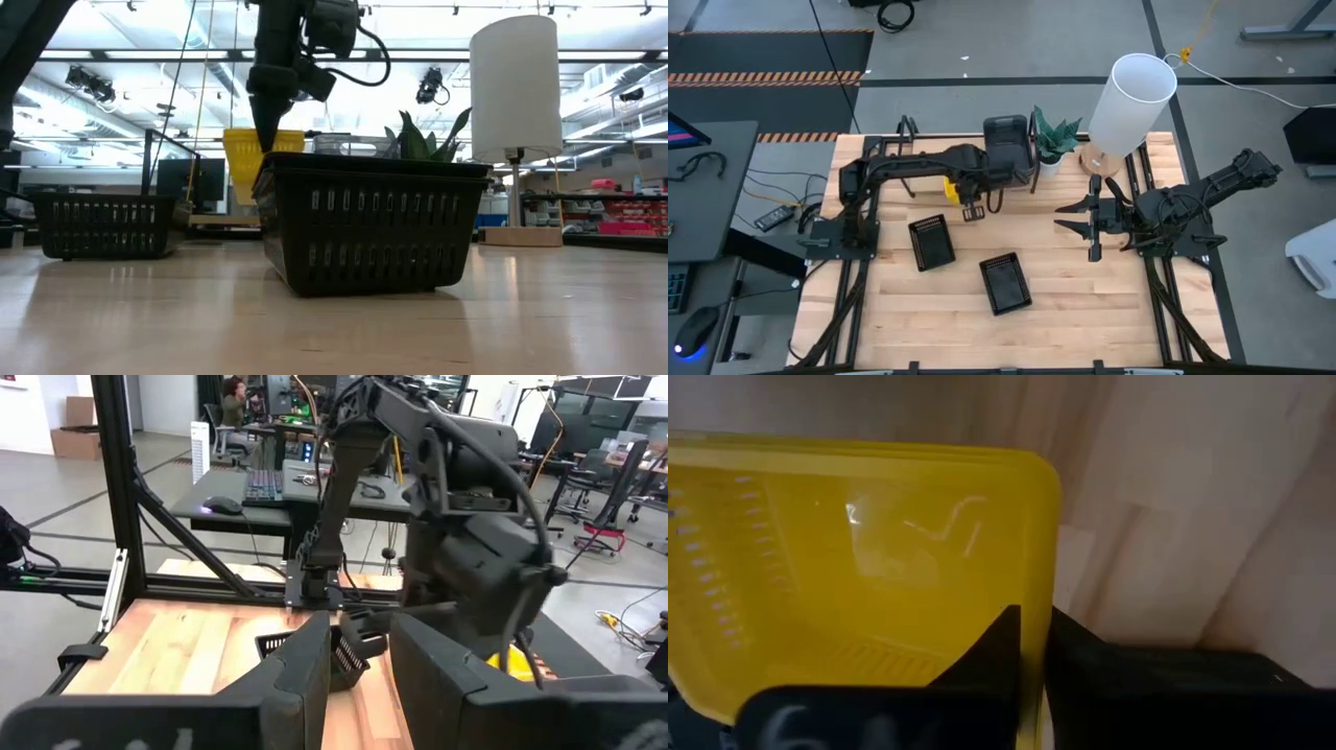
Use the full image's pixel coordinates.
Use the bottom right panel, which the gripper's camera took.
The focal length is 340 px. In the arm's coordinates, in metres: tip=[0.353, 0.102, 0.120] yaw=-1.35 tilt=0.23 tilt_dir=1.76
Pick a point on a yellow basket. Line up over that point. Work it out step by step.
Yellow basket: at (877, 583)
Spot straight below the gripper: (1063, 530)
Gap right in the picture ≈ -0.102 m
Gap up in the picture ≈ -0.021 m
Picture right, in the arm's axes = (cos(yaw), sin(yaw)) = (cos(-1.35), sin(-1.35)) = (0.219, -0.976)
Picture up, in the arm's axes = (-sin(yaw), cos(yaw)) = (0.976, 0.219)
Move = gap right · picture right + gap up · picture up = -0.102 · (0.219, -0.976) + (-0.021) · (0.976, 0.219) = (-0.043, 0.095) m
Goal = tip + move = (0.353, 0.102) + (-0.043, 0.095) = (0.310, 0.197) m
Distance to move = √((-0.043)² + 0.095²) = 0.104 m
Lined up already (within 0.02 m)? 0.104 ≥ 0.02, so no
